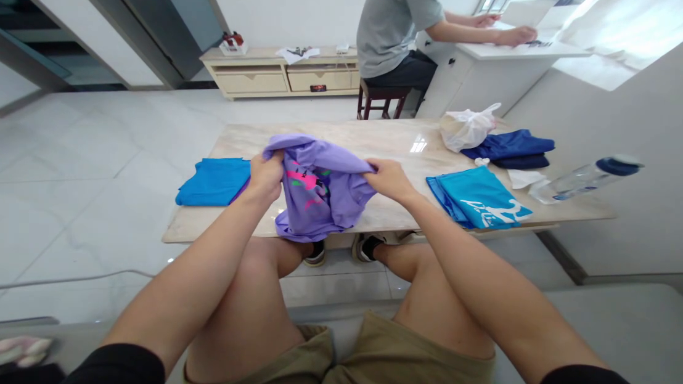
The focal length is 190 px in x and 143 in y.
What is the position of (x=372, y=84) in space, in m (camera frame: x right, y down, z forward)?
(0.182, -0.848, 1.125)

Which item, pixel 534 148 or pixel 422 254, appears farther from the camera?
pixel 534 148

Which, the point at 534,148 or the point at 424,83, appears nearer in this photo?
the point at 534,148

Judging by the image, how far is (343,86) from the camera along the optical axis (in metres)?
1.80

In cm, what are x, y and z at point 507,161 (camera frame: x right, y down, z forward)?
(58.6, -14.4, 67.6)

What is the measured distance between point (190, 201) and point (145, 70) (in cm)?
262.8

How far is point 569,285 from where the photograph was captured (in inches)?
34.10

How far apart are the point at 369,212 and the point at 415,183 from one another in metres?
0.23

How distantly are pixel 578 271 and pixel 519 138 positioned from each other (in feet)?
2.83

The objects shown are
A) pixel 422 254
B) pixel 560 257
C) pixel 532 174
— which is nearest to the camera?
pixel 422 254

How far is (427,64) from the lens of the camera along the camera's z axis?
1075 millimetres

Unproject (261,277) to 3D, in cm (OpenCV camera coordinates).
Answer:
(-12.8, 18.1, 30.9)

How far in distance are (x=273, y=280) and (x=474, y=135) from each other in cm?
82.9

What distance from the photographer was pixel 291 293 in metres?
0.84

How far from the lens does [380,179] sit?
0.35 meters

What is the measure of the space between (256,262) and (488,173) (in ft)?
2.35

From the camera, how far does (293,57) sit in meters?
1.53

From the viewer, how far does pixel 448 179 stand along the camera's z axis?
2.055 ft

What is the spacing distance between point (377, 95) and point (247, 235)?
1317 mm

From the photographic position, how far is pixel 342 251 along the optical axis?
1.35m

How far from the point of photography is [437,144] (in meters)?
0.80

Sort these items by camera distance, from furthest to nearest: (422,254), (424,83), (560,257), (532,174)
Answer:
(424,83) > (560,257) > (532,174) > (422,254)
